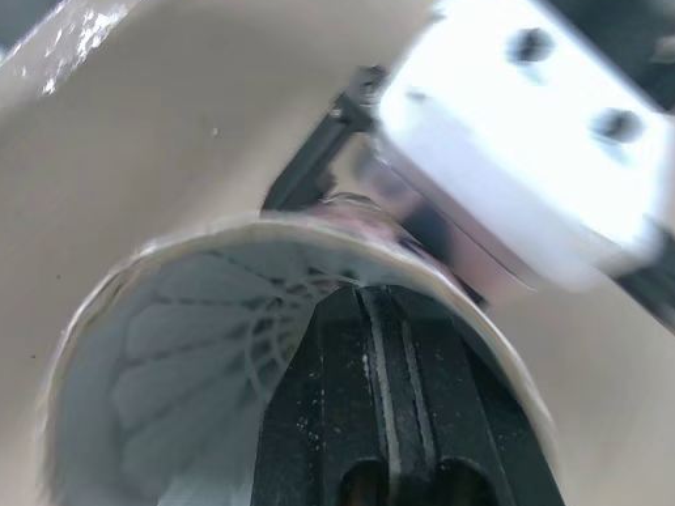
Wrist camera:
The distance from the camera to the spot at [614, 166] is 3.2 inches.
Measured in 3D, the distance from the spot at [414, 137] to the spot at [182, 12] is 8.3 inches.
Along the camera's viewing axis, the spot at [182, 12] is 9.7 inches out.
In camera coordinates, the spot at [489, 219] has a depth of 3.3 inches.
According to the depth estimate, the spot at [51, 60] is 8.9 inches from the camera.
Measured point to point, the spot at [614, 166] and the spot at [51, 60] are 9.3 inches apart.
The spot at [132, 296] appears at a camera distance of 2.8 inches.
